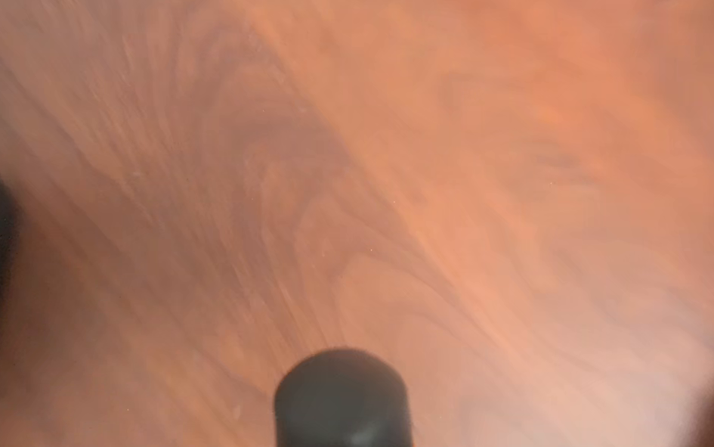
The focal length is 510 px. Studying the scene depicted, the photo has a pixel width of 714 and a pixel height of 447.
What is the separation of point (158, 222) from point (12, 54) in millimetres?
82

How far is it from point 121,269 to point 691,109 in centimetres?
20.6

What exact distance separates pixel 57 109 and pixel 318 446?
6.84 inches

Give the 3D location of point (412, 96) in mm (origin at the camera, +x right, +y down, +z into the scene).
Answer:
(20, -43, 178)

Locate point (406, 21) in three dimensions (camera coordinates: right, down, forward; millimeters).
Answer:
(17, -68, 178)

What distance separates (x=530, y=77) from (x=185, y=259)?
13.6 centimetres

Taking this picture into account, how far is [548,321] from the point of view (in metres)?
0.177

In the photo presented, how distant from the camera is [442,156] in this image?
178 millimetres

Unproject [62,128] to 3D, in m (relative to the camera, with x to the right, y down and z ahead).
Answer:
(-0.109, -0.033, 0.185)

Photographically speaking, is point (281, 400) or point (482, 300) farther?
point (482, 300)

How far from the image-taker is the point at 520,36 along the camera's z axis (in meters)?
0.175

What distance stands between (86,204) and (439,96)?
0.133 metres

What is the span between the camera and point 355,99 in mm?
179

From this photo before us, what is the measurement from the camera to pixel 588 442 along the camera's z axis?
0.177 m

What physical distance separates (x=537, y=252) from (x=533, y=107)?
47 millimetres

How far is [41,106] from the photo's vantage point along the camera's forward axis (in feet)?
0.607

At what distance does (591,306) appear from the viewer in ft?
0.576

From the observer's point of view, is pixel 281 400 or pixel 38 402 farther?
pixel 38 402

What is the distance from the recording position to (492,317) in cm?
17.8

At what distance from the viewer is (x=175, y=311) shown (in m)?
0.184
